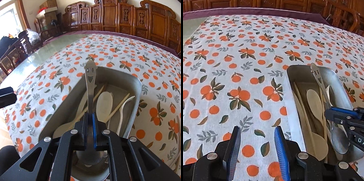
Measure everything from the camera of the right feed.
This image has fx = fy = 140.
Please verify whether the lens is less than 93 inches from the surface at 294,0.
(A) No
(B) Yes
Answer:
B
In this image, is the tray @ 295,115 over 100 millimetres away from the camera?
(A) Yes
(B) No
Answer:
A
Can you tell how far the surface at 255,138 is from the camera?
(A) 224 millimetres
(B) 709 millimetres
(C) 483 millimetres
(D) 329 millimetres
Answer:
A
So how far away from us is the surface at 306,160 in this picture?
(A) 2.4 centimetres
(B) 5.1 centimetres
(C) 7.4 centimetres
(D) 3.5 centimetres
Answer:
C
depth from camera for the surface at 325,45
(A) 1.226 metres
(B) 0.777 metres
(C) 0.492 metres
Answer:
C
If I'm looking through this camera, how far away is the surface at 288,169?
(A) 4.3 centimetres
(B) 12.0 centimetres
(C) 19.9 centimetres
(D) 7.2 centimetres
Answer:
D
